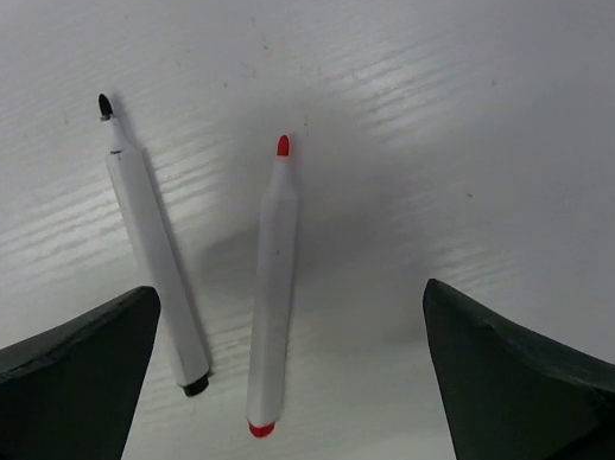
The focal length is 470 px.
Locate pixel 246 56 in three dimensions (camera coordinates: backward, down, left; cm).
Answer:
(-15.8, -5.9, 2.1)

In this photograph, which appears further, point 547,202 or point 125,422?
point 547,202

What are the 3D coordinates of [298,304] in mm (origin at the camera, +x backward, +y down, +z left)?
(-174, 28, 3)

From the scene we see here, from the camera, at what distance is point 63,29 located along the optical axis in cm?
15.7

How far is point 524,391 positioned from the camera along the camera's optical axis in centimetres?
8.1

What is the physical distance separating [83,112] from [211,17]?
5.5 centimetres

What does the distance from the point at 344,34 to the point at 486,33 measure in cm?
4.7

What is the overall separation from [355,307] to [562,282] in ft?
0.252

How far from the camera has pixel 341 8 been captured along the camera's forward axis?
15.5 cm

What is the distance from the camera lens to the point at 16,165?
166mm

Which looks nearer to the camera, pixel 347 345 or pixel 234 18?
pixel 234 18

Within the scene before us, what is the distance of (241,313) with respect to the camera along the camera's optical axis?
0.175 metres

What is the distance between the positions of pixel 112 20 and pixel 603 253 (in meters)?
0.191

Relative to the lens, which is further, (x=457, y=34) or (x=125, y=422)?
(x=457, y=34)

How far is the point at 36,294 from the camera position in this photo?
0.175 metres

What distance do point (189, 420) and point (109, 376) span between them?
3.22 inches

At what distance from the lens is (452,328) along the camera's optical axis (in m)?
0.121

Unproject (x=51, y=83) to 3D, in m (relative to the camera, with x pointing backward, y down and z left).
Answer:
(-0.160, -0.051, 0.088)

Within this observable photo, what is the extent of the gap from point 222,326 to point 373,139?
0.088 m

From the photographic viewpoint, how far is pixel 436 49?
157 millimetres

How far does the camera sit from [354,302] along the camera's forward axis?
0.571ft
